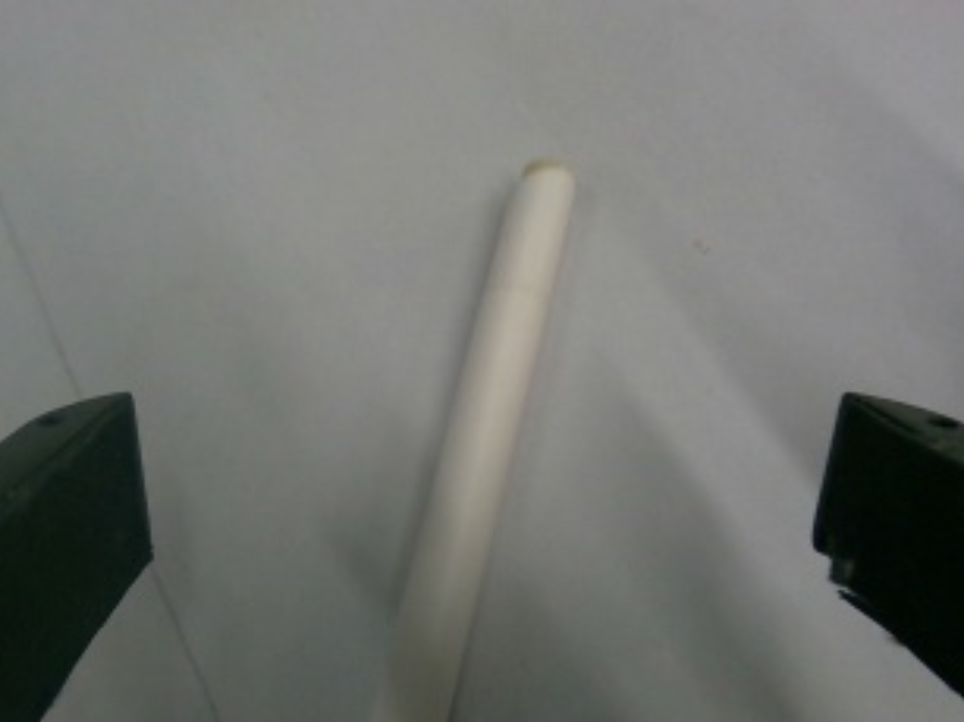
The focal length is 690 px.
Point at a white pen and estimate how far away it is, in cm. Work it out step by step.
Position in the image: (482, 456)
Edges: (439, 452), (506, 469)
Apparent span = √((506 - 439)² + (469 - 452)²) = 69 px
Physical span ≈ 1.3 cm
Distance = focal length · physical span / apparent span = 690 · 1.3 / 69 = 13.0 cm
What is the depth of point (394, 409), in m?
0.13
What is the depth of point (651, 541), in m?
0.12
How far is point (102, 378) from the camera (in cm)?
13.7
